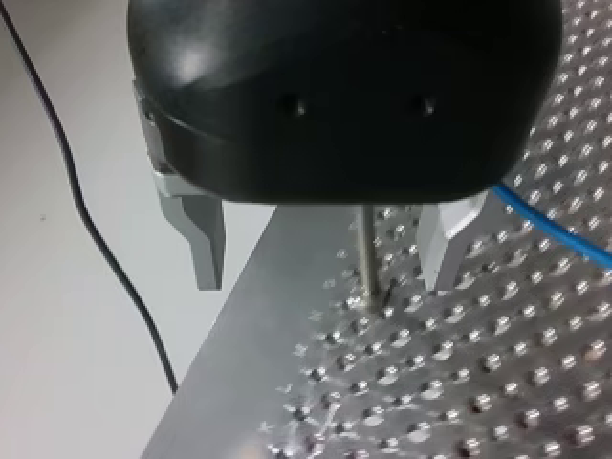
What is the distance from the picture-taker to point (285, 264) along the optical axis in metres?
0.313

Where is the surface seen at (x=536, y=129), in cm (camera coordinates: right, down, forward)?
(13.3, -5.8, 34.6)

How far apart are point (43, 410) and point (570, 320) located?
99.0 centimetres

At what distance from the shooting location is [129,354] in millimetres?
1056

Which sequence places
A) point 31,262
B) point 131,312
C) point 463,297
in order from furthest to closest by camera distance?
point 31,262, point 131,312, point 463,297

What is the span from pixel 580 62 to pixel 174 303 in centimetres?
87.0

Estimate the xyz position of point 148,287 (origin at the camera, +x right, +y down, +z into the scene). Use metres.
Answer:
(-0.310, 0.115, 1.128)

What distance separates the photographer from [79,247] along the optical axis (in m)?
1.243

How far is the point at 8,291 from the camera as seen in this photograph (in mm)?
1201

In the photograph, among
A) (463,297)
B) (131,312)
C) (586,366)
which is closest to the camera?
(586,366)

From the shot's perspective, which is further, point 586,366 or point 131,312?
point 131,312

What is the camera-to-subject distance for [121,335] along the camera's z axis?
3.563 ft

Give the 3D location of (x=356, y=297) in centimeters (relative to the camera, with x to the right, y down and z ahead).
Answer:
(2.6, 3.4, 29.3)

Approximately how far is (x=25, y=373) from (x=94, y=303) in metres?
0.179

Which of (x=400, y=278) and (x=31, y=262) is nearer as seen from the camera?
(x=400, y=278)

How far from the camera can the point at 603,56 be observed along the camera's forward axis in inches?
14.76

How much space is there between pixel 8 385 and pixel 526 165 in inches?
41.11

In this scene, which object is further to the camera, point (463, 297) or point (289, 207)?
point (289, 207)

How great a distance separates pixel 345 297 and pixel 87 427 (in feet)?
2.789

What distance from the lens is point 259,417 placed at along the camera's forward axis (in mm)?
262

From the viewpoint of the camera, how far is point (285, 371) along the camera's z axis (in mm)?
274

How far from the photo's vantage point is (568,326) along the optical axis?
271 mm

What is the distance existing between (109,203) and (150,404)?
0.503 meters
